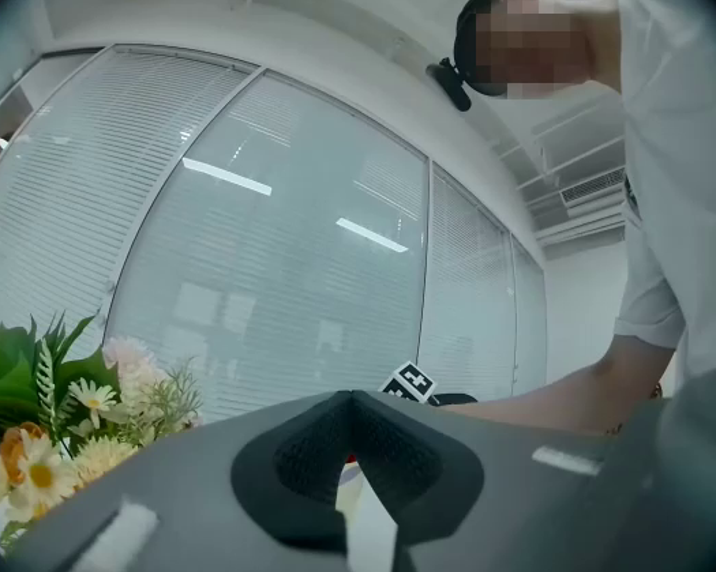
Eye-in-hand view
Question: If I'm looking through this camera, how far away is the spot at column 431, row 308, in centimeters? Say it as you would aloud.
Answer: ninety-one centimetres

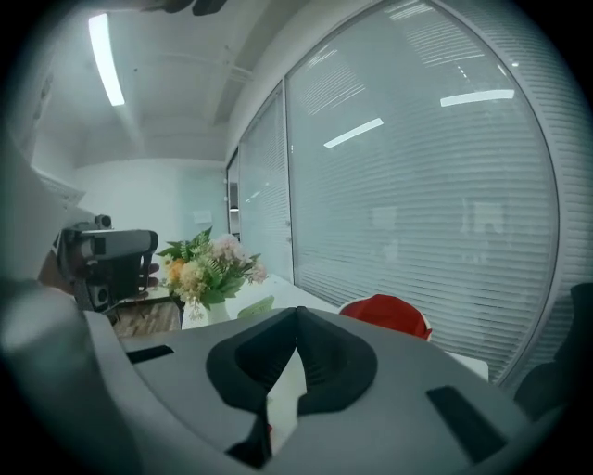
Question: If I'm looking through this camera, how far away is the spot at column 403, row 291, in centimeters? Say it as you would aloud.
Answer: thirty-nine centimetres

